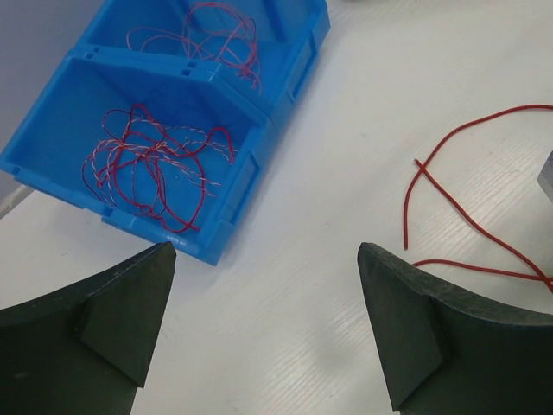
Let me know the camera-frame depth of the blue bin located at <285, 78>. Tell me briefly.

Roughly 34.5 centimeters from the viewpoint.

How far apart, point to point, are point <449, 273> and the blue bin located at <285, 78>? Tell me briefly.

Around 24.2 centimeters.

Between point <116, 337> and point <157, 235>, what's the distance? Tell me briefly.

19.2 centimeters

